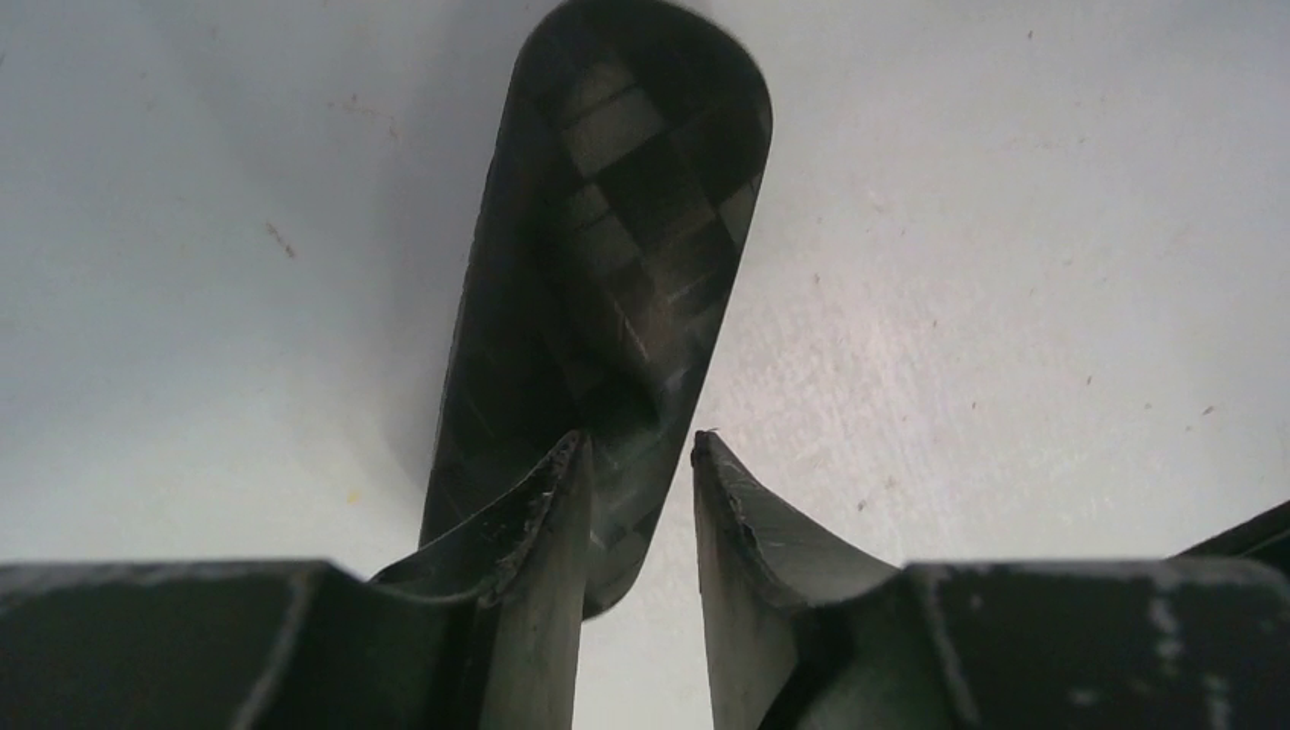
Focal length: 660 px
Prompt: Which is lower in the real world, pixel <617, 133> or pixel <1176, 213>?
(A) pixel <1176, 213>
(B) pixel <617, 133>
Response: (A)

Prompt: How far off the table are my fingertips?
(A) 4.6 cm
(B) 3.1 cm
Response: (A)

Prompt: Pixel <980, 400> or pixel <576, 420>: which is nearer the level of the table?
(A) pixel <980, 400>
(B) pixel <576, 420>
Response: (A)

